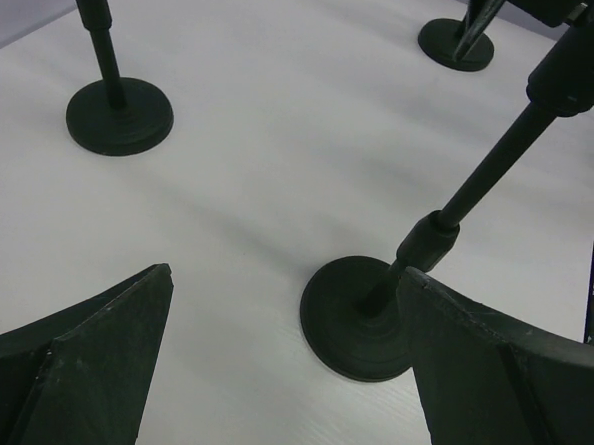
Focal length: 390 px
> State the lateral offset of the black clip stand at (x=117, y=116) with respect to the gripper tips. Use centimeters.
left by 17.3
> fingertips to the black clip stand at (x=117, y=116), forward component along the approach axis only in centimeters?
26.8
